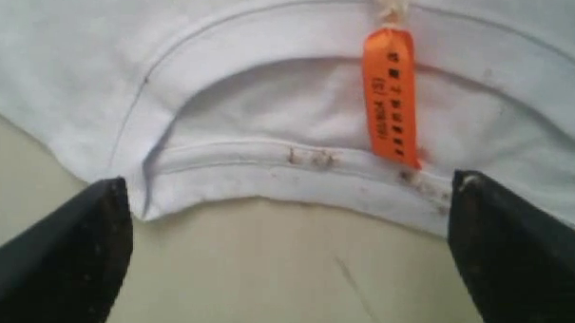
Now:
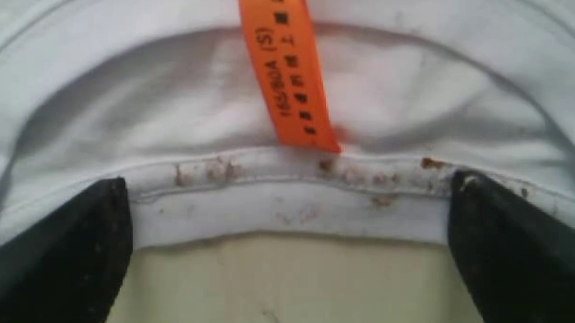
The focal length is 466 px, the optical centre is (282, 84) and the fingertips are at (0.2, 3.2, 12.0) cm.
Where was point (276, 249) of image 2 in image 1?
[354, 223]
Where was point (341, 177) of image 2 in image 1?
[417, 187]
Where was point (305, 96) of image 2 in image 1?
[401, 128]
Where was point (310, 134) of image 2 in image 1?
[399, 154]
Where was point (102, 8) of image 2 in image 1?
[255, 27]
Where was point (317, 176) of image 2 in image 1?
[397, 181]
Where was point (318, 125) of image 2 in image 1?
[406, 150]
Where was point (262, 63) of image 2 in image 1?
[372, 101]
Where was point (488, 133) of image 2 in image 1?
[543, 174]
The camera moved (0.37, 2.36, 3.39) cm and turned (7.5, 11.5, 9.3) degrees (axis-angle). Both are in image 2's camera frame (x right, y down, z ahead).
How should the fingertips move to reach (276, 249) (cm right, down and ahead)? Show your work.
In image 1: (354, 223)
Lens distortion: small
Corrected for the turn = (354, 223) rotated by (-7.5, -11.5, -9.3) degrees = (289, 283)
Parallax in y = 283 - 249 = 34 px
Pixels from centre = 283 - 84 = 199 px
Depth = (focal length × move down - pixels from centre × move ahead) / parallax = (466 × 2.36 - 199 × 3.39) / 34 = (1099.76 - 674.61) / 34 = 425.15 / 34 = 12.5 cm
Right of the camera = (x - centre x) × depth / focal length = (276 - 282) × 12.5 / 466 = -0.2 cm
Down from the camera = (y - centre y) × depth / focal length = (249 - 84) × 12.5 / 466 = 4.4 cm
From the fingertips = (right, down, depth) - fingertips = (-0.2, 4.4, 12.5) - (0.2, 3.2, 12.0) = (-0.4, 1.2, 0.5) cm
Would the fingertips close on that exact spot? maybe
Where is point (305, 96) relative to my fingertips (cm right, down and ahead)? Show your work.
In image 1: (401, 128)
Lens distortion: small
Corrected for the turn = (401, 128) rotated by (-7.5, -11.5, -9.3) degrees = (317, 176)
Parallax in y = 176 - 96 = 80 px
Pixels from centre = 176 - 84 = 92 px
Depth = (focal length × move down - pixels from centre × move ahead) / parallax = (466 × 2.36 - 92 × 3.39) / 80 = (1099.76 - 311.88) / 80 = 787.88 / 80 = 9.8 cm
Right of the camera = (x - centre x) × depth / focal length = (305 - 282) × 9.8 / 466 = 0.5 cm
Down from the camera = (y - centre y) × depth / focal length = (96 - 84) × 9.8 / 466 = 0.3 cm
From the fingertips = (right, down, depth) - fingertips = (0.5, 0.3, 9.8) - (0.2, 3.2, 12.0) = (0.3, -2.9, -2.2) cm
Would the fingertips close on that exact spot? no
